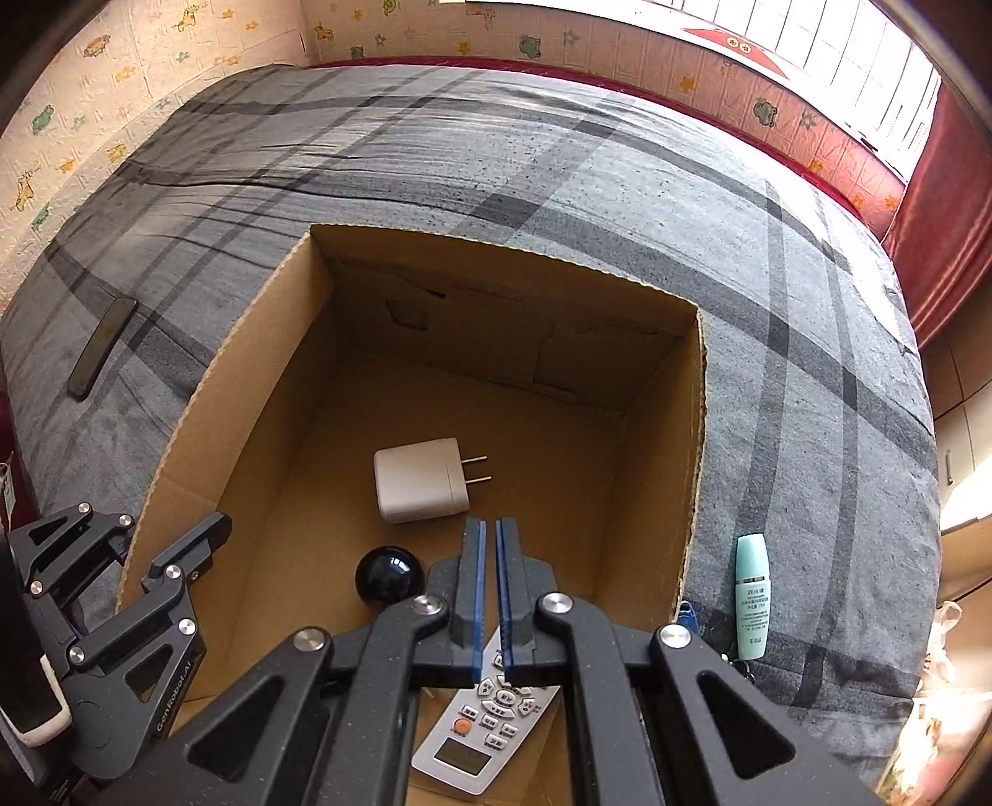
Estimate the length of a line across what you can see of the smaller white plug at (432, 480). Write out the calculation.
Real size ~ 4.3 cm
Edges: (426, 441), (439, 516)
Apparent size = sqrt((439 - 426)**2 + (516 - 441)**2) = 76 px
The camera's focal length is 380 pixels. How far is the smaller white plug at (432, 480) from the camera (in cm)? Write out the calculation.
Depth = focal length * real size / apparent size = 380 * 4.3 / 76 = 21.5 cm
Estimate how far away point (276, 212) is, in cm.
36.6
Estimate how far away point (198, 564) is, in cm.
12.3
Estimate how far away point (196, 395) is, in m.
0.133
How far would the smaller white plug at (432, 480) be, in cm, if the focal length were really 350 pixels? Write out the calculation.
Depth = focal length * real size / apparent size = 350 * 4.3 / 76 = 19.8 cm
